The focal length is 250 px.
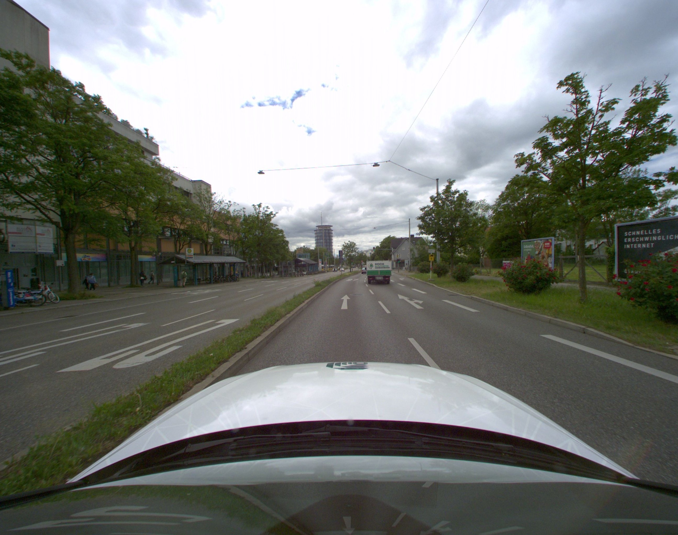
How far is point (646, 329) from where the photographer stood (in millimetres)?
5235

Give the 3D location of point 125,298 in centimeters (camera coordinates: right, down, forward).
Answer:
(-1424, 211, 1659)

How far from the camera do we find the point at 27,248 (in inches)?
760

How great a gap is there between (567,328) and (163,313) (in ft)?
43.9

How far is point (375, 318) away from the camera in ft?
25.0

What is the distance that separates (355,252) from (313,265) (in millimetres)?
20470

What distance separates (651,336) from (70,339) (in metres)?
13.2

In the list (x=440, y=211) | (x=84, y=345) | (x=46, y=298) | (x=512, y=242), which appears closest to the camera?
(x=84, y=345)

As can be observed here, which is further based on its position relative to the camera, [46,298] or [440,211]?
[440,211]

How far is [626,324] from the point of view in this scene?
569 cm

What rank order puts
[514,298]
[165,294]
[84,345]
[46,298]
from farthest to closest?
[165,294], [46,298], [514,298], [84,345]

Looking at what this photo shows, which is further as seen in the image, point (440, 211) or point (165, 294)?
point (440, 211)

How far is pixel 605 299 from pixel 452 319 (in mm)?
5089

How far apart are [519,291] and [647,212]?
39.1m

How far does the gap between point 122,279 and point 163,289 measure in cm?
1217

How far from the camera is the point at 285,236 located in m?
67.1

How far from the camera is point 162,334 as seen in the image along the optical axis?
6400 mm

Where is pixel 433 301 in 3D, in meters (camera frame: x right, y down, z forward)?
(3.95, 1.53, 11.13)

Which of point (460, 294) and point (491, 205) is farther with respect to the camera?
point (491, 205)

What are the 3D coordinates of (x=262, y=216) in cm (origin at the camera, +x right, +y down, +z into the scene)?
(-1548, -939, 4844)

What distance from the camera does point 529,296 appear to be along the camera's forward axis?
32.1 feet

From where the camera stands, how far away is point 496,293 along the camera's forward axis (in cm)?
1150

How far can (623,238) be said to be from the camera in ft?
40.8
